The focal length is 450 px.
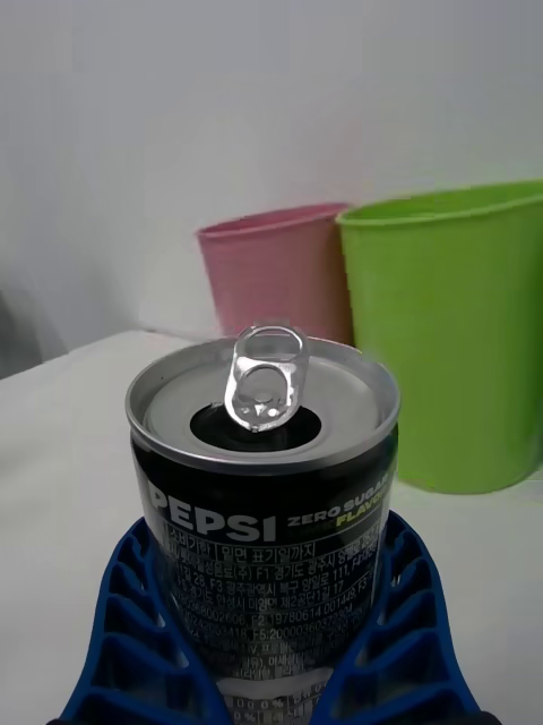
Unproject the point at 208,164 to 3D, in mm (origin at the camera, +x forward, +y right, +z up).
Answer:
(627, -82, 285)

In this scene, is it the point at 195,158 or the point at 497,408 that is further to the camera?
the point at 195,158

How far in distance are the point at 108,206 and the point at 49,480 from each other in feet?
1.92

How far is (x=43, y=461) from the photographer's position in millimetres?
521

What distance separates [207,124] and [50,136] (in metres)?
0.50

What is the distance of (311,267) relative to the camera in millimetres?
401

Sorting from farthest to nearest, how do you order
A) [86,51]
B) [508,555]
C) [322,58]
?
[86,51], [322,58], [508,555]

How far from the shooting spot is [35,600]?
0.33m

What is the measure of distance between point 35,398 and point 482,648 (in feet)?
2.23

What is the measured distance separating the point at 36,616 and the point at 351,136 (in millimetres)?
513

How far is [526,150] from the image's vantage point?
362 mm

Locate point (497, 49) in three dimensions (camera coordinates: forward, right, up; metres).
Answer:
(0.348, 0.182, 0.251)

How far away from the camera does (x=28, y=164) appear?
3.412 ft

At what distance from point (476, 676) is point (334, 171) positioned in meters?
0.46

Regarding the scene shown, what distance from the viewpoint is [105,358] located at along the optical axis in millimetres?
826

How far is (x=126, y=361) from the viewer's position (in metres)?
0.79

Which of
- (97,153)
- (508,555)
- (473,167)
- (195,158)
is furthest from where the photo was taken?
(97,153)

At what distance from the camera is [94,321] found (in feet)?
3.76

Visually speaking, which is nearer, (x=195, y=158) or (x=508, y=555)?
(x=508, y=555)

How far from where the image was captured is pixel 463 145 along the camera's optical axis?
393 mm

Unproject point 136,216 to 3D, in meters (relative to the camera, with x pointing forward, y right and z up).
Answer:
(0.811, -0.239, 0.273)

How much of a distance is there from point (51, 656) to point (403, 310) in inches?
13.12

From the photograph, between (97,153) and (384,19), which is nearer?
(384,19)
